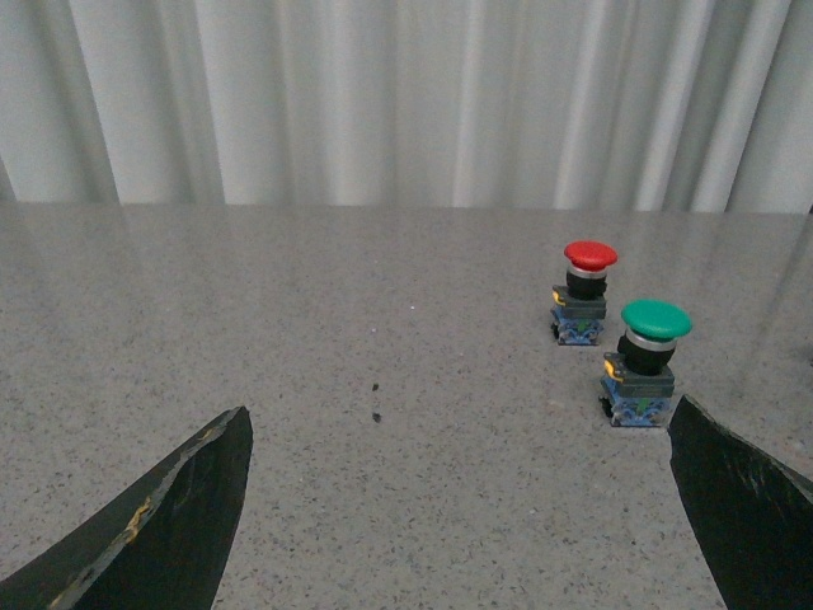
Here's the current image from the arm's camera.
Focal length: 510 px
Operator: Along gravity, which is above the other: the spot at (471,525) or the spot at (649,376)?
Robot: spot at (649,376)
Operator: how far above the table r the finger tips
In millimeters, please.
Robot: 151
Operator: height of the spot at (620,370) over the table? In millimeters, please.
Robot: 39
